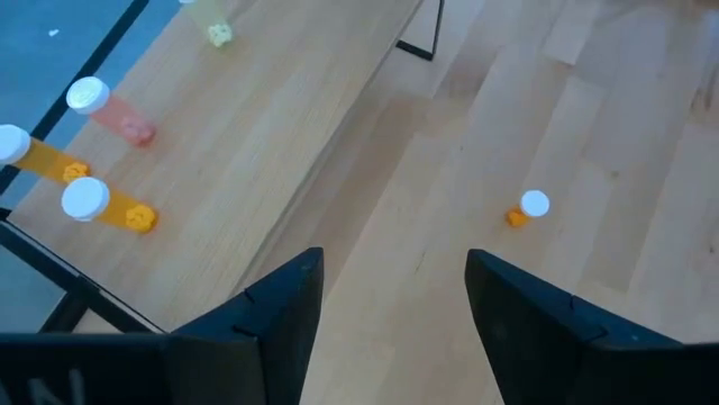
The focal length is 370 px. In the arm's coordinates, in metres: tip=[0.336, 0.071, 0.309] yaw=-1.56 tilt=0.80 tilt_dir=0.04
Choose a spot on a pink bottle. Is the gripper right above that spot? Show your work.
Pink bottle: at (112, 113)
Where the gripper would land: (383, 351)
Gap right in the picture ≈ -0.194 m
Gap up in the picture ≈ 0.146 m
Picture right, in the arm's axes = (cos(yaw), sin(yaw)) = (cos(-1.56), sin(-1.56)) = (0.011, -1.000)
Picture up, in the arm's axes = (-sin(yaw), cos(yaw)) = (1.000, 0.011)
Move = gap right × picture right + gap up × picture up = -0.194 × (0.011, -1.000) + 0.146 × (1.000, 0.011) = (0.144, 0.196) m
New position = tip + move = (0.336, 0.071) + (0.144, 0.196) = (0.480, 0.267) m
Length of the move = √(0.144² + 0.196²) = 0.243 m
Lined up (within 0.02 m)? 0.243 ≥ 0.02, so no
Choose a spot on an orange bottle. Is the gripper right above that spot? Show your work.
Orange bottle: at (526, 208)
Where the gripper would land: (383, 351)
Gap right in the picture ≈ 0.142 m
Gap up in the picture ≈ 0.122 m
Picture right, in the arm's axes = (cos(yaw), sin(yaw)) = (cos(-1.56), sin(-1.56)) = (0.011, -1.000)
Picture up, in the arm's axes = (-sin(yaw), cos(yaw)) = (1.000, 0.011)
Move = gap right × picture right + gap up × picture up = 0.142 × (0.011, -1.000) + 0.122 × (1.000, 0.011) = (0.124, -0.141) m
New position = tip + move = (0.336, 0.071) + (0.124, -0.141) = (0.460, -0.070) m
Length of the move = √(0.124² + (-0.141)²) = 0.188 m
Lined up (within 0.02 m)? 0.188 ≥ 0.02, so no
